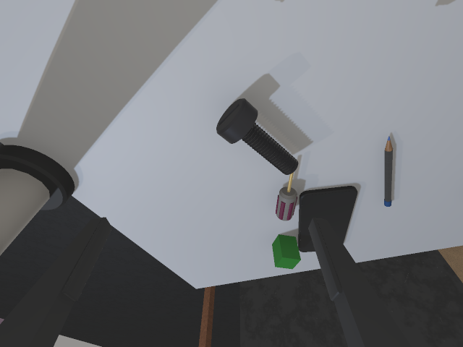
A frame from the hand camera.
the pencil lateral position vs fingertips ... right 0.19m
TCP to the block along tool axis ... 0.10m
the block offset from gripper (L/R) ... right 0.09m
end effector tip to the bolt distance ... 0.11m
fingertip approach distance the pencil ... 0.12m
